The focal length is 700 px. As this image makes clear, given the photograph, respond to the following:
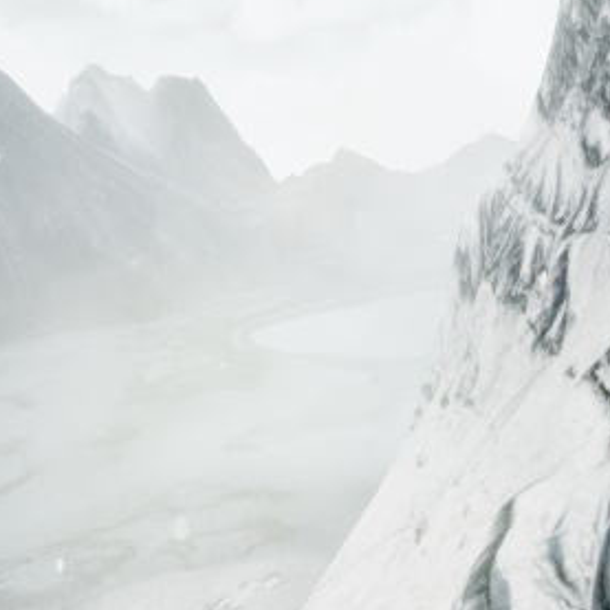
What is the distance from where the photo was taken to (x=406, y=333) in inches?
511

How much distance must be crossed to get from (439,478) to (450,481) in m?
0.14

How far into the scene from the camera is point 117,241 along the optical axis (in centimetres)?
2178

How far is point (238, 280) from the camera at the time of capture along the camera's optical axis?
2385 centimetres

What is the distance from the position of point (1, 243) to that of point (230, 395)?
41.6 ft

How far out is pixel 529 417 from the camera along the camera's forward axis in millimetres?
2485

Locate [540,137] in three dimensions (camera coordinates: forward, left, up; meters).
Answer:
(3.45, -1.15, 0.83)

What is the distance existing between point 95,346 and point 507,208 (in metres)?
12.5

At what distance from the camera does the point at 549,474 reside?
221cm

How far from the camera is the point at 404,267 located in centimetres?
1807

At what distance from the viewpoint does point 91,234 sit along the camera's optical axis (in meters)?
21.3

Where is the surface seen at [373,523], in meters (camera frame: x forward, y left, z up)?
(3.05, -0.28, -0.90)

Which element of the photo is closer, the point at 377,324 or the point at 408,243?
the point at 377,324

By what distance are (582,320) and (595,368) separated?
1.04 feet

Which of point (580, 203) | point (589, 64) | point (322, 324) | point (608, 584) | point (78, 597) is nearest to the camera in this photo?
point (608, 584)

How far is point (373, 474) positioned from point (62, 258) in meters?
16.0

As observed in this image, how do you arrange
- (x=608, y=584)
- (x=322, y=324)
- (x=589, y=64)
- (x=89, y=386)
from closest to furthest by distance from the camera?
(x=608, y=584)
(x=589, y=64)
(x=89, y=386)
(x=322, y=324)

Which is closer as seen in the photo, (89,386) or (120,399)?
(120,399)

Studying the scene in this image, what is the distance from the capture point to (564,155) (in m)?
3.10

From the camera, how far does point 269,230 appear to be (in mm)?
32333

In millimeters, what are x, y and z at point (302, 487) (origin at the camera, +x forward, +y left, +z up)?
(6581, 30, -1632)

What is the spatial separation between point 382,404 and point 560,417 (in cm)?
657

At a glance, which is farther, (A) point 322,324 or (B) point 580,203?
(A) point 322,324
